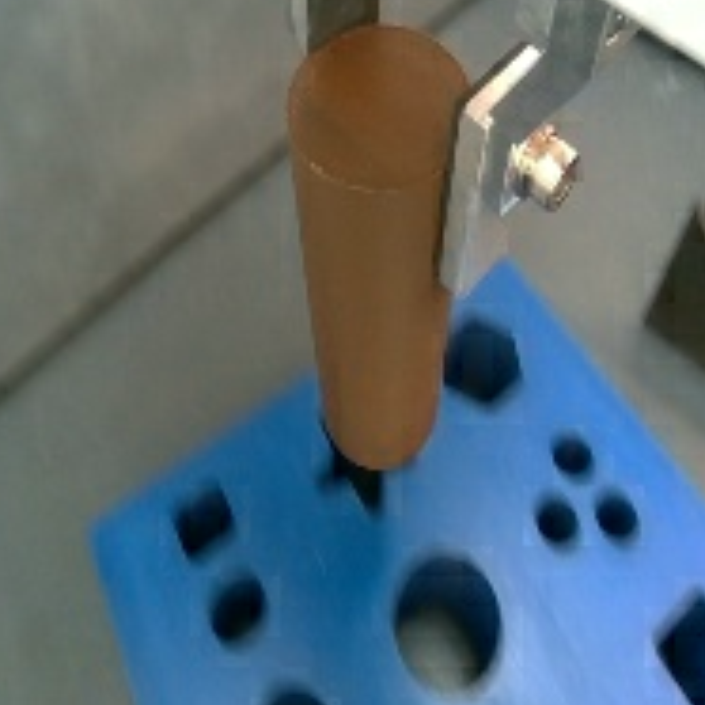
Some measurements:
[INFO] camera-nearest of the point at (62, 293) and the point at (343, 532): The point at (343, 532)
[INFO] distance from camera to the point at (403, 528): 10.0 in
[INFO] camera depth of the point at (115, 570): 9.7 in
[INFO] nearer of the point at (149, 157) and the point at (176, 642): The point at (176, 642)
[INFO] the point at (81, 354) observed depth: 14.0 in
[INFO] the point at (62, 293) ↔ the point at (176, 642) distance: 7.7 in
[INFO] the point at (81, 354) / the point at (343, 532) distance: 7.7 in
